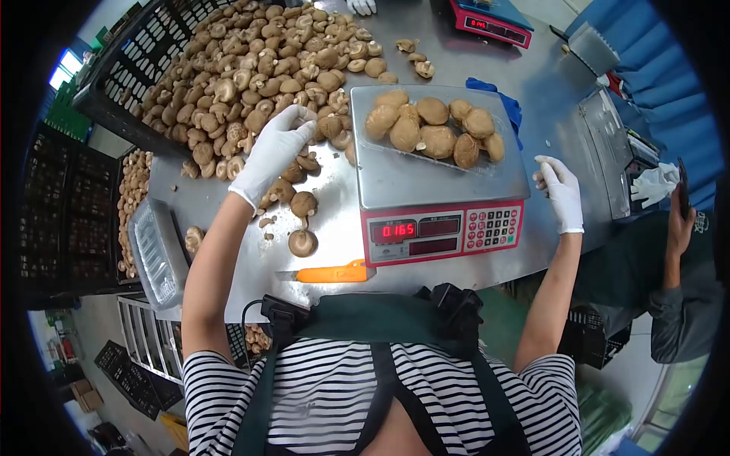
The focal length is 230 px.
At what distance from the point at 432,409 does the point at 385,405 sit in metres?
0.04

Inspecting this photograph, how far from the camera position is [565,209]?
0.25m

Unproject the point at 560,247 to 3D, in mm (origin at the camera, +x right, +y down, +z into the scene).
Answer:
(283, 28, 275)

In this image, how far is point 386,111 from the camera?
0.945ft

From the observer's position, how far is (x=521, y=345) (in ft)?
1.01

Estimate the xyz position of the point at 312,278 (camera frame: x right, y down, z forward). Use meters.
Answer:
(-0.113, 0.086, 0.396)

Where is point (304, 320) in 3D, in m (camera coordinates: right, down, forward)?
(-0.095, 0.119, 0.280)

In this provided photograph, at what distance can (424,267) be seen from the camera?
0.43 meters

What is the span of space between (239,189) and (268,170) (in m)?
0.04

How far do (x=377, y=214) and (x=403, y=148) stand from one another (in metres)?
0.10

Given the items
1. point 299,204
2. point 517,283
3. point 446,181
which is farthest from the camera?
point 517,283

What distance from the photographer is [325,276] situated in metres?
0.40

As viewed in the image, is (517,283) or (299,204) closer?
(299,204)

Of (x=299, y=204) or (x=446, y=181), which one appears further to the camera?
(x=299, y=204)

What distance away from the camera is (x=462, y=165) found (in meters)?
0.31

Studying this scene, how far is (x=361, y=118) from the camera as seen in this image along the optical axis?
13.16 inches

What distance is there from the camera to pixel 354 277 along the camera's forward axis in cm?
40.3

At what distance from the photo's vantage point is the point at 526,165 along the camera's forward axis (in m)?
0.44

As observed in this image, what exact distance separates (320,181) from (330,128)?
0.10 meters

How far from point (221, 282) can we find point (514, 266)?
20.85 inches

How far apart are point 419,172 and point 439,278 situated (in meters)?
0.21

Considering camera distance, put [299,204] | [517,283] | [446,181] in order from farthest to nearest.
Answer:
[517,283] > [299,204] > [446,181]
